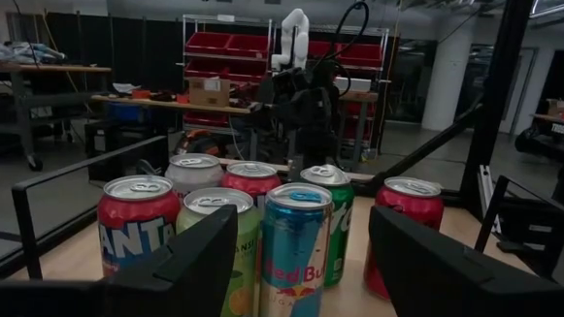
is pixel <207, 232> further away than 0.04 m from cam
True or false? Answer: true
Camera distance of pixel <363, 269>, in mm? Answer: roughly 386 mm
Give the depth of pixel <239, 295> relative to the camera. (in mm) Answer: roughly 245 mm
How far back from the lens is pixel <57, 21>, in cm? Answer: roughly 440.6 cm
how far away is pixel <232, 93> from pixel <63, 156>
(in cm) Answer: roughly 203.6 cm
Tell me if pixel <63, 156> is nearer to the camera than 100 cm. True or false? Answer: false
